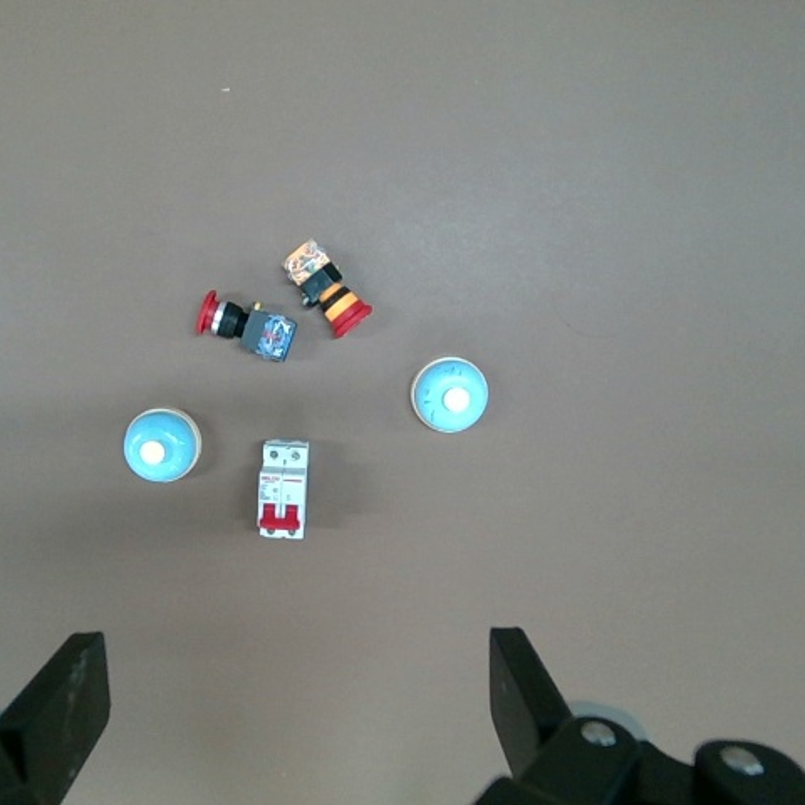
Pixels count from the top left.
the white breaker max extent: 7.9 cm
the white breaker width, estimated: 3.6 cm
